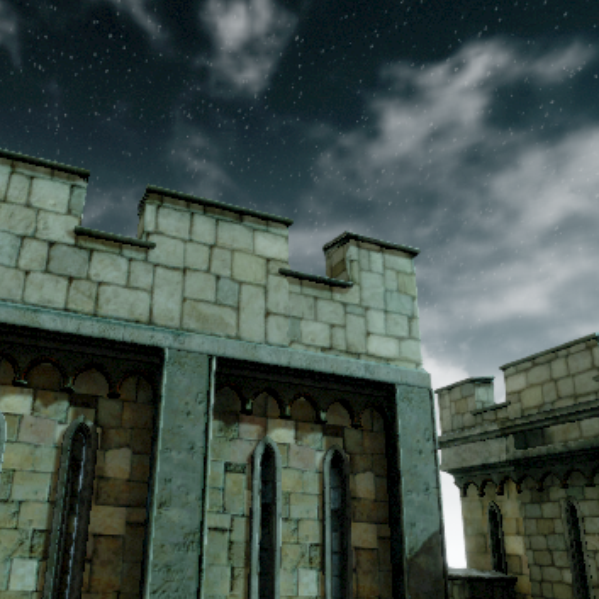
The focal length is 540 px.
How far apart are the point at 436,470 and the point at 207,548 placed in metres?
3.22

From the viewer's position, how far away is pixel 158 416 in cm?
581

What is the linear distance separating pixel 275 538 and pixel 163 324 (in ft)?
9.37

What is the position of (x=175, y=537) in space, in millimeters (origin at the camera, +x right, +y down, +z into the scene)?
(-1318, 2541, 5394)

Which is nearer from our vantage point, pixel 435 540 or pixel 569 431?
pixel 435 540

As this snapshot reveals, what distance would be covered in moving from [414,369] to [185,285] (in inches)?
136

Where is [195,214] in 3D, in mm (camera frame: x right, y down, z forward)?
(-1381, -1072, 7140)

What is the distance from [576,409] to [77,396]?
359 inches

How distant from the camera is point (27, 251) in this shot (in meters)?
5.91

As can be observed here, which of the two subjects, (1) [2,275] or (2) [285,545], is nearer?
(1) [2,275]

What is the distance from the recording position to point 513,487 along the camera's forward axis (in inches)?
473

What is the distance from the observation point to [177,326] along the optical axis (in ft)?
21.0

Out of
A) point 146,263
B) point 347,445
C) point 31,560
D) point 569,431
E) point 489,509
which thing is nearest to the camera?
point 31,560

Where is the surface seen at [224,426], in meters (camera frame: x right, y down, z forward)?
(-0.92, 1.56, 6.41)

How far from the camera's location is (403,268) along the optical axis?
845cm

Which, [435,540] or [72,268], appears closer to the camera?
[72,268]

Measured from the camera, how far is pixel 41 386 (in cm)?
560

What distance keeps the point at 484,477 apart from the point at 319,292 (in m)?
7.59

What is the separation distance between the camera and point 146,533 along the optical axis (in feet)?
17.6

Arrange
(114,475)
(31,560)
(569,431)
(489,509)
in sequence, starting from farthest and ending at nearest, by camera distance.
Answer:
(489,509) → (569,431) → (114,475) → (31,560)

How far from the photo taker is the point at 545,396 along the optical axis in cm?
1159

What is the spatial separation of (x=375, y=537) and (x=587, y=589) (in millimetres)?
5995

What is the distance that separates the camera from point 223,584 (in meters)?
5.66
